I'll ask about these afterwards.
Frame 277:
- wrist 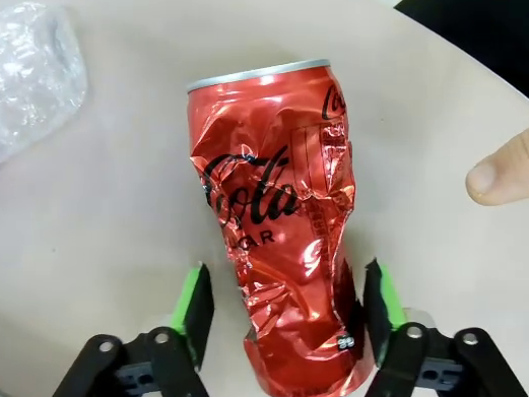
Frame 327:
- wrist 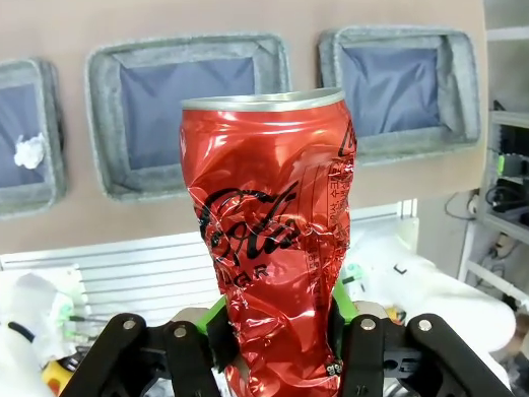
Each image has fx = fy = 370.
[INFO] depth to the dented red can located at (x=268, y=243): 103mm
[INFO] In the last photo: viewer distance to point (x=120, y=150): 537mm
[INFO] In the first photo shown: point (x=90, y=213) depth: 150mm
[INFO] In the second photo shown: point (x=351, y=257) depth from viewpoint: 844mm
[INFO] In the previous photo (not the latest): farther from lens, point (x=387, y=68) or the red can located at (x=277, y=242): point (x=387, y=68)
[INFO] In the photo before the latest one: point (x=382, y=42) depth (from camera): 145mm
